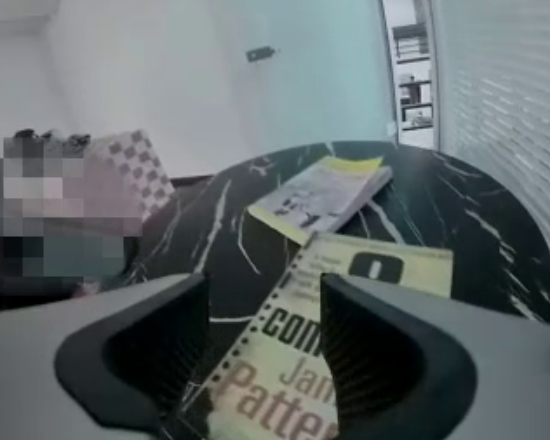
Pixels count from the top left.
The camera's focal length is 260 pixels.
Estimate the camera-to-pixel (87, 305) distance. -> 7.3 centimeters
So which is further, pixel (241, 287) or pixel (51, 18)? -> pixel (51, 18)
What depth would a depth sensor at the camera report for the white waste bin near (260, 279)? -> The camera can't see the white waste bin from here.
